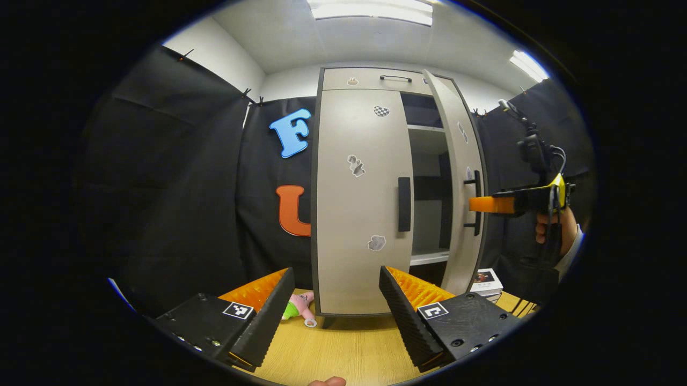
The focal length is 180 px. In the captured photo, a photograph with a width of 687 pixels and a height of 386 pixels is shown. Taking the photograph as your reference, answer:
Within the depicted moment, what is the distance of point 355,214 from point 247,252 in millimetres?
791

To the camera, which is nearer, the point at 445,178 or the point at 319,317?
the point at 319,317

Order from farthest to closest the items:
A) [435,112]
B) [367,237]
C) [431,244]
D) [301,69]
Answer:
[301,69], [431,244], [435,112], [367,237]

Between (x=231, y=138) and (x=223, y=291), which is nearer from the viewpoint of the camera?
(x=223, y=291)

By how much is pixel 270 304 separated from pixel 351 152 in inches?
15.22

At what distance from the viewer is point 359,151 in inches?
15.94

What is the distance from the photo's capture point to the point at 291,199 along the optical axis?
2.870 ft

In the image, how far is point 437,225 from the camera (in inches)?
25.32

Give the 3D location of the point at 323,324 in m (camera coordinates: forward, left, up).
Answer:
(0.420, 0.062, -0.494)

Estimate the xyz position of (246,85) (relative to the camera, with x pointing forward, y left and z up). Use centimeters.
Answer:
(114.3, 93.3, 122.1)

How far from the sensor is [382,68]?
427 millimetres

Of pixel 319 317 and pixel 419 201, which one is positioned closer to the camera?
pixel 319 317

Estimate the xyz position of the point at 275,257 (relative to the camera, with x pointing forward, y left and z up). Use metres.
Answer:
(0.854, 0.377, -0.391)

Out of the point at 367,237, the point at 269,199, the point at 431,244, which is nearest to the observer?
the point at 367,237

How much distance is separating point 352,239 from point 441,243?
0.47 meters

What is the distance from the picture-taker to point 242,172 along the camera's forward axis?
0.83m

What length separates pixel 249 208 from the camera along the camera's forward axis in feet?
2.74

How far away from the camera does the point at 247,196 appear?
0.83m

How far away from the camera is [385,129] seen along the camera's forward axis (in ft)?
1.33

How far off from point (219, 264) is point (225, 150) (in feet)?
2.10

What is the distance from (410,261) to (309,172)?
0.70 m

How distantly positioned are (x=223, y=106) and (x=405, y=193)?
0.96m

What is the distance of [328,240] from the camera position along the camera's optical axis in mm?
397
